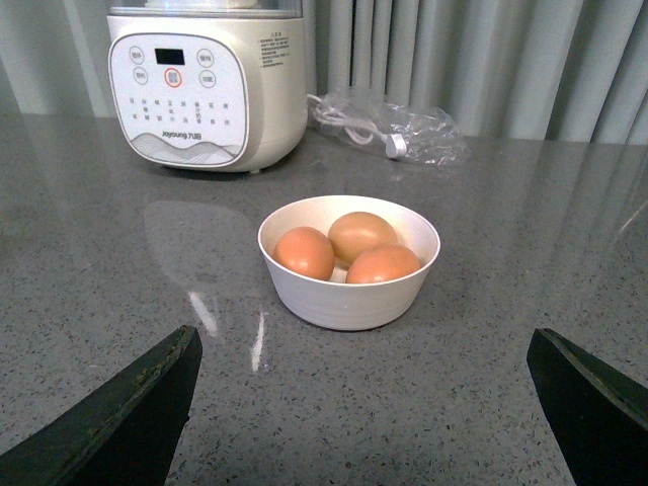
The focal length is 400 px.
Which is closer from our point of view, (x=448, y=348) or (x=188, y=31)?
(x=448, y=348)

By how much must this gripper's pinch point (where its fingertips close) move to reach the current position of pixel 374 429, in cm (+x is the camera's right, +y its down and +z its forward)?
(1.6, 6.5, 9.2)

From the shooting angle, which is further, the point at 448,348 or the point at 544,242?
the point at 544,242

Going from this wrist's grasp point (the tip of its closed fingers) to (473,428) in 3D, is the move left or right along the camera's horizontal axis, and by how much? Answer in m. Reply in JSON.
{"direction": "right", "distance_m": 0.064}

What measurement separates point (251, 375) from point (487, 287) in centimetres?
18.0

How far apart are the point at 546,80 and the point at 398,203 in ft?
1.252

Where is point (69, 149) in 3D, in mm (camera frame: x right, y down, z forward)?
(-361, -140, 564)

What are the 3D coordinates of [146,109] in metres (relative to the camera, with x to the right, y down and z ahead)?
(-0.185, -0.143, 0.415)

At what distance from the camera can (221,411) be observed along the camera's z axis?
20.0 cm

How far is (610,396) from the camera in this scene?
7.3cm

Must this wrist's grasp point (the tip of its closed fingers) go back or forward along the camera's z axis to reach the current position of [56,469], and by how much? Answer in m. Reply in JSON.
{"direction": "back", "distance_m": 0.042}

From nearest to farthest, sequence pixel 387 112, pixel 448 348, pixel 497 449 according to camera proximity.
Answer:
1. pixel 497 449
2. pixel 448 348
3. pixel 387 112

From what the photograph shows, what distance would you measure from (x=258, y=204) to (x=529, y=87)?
0.487 meters

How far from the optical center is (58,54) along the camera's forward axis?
685 millimetres

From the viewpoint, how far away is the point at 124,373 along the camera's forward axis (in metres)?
0.081

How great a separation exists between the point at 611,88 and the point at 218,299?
2.204ft

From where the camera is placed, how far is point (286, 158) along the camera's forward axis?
535 mm

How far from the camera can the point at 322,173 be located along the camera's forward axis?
49.0 centimetres

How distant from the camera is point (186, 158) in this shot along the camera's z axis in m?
0.433

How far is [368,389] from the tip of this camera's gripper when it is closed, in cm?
12.5

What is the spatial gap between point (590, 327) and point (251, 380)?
216mm

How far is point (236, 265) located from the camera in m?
0.312

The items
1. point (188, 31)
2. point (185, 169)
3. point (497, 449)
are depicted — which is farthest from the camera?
point (185, 169)

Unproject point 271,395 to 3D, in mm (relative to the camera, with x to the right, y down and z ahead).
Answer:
(-27, 76, 209)

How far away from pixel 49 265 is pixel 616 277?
1.439ft

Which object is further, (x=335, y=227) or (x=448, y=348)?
(x=335, y=227)

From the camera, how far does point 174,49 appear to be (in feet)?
1.242
